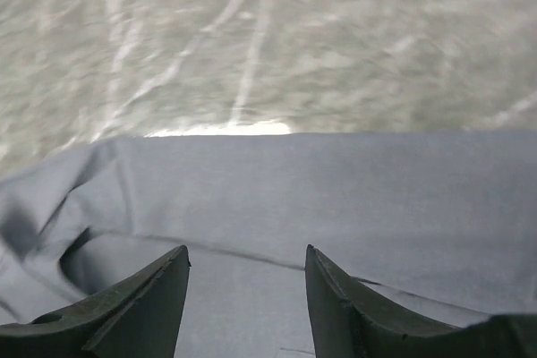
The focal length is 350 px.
Relative to the jaws, the side-to-side position of the grey cloth located at (424, 215) is 11.2 centimeters right.
The picture puts the grey cloth located at (424, 215) at a depth of 22.5 centimeters.
